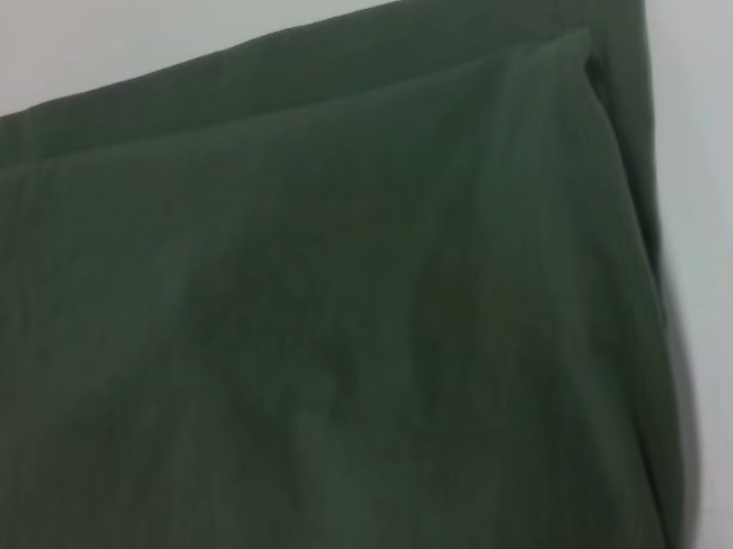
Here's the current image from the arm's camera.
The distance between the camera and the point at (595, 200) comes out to 23.4 centimetres.
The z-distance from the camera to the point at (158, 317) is 29.2 centimetres.
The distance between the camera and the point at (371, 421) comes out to 24.1 centimetres.
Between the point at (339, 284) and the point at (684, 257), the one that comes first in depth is the point at (684, 257).
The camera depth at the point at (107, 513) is 27.3 centimetres.
